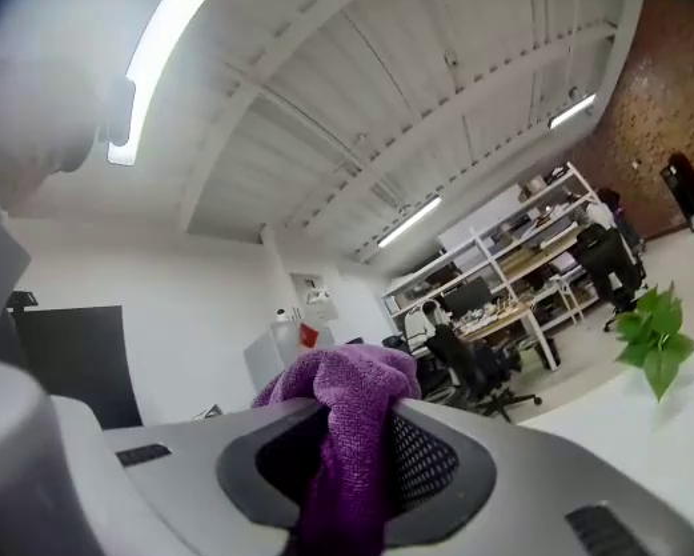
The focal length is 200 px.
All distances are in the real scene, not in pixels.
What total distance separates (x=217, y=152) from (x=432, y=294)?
3111mm

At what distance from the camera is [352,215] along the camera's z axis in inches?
116.45

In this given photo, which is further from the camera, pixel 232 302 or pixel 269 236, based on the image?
pixel 269 236

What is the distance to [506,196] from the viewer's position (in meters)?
3.56

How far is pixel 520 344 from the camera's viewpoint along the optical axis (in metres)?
1.91

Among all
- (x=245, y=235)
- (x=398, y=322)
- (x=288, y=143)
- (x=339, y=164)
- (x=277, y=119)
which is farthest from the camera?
(x=398, y=322)

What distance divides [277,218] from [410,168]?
6.139ft

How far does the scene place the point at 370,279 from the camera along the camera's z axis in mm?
3903

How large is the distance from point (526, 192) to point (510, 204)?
1579 mm

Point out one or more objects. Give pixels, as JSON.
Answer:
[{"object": "cloth", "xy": [341, 479]}]

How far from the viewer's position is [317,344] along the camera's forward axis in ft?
4.58

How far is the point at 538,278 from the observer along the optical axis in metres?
2.57

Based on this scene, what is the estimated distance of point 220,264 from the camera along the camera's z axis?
1.80 meters

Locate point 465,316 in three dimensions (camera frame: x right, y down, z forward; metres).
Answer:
(1.571, 0.504, 2.380)

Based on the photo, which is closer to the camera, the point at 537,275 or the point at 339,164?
the point at 339,164

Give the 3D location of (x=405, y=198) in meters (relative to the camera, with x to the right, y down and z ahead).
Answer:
(0.932, -1.304, 3.068)

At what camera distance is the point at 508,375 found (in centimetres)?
114.0

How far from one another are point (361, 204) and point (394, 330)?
216.3cm
